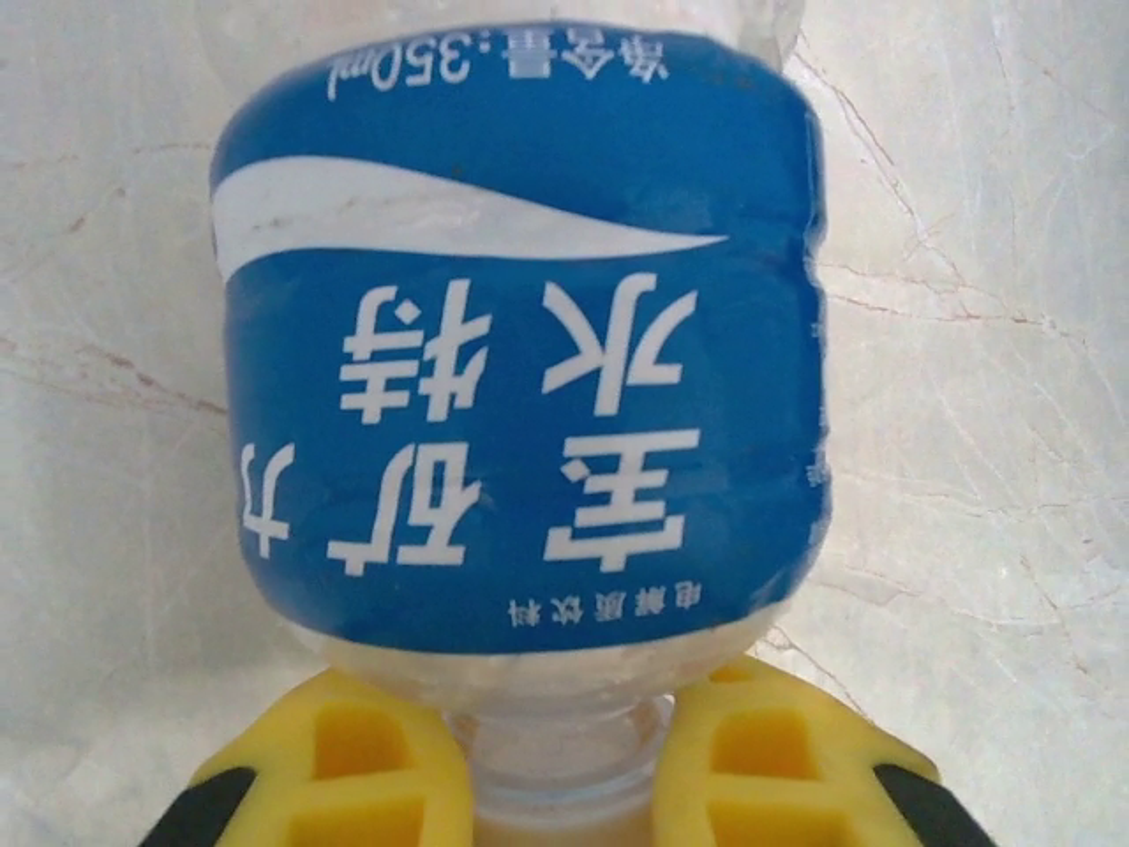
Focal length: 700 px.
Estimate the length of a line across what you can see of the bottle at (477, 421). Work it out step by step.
Real size ≈ 5.9 cm
Opposite edges: (231, 427), (822, 415)
Apparent size = √((822 - 231)² + (427 - 415)²) = 591 px
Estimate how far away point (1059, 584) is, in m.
0.16
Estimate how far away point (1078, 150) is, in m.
0.16
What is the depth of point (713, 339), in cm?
6.1
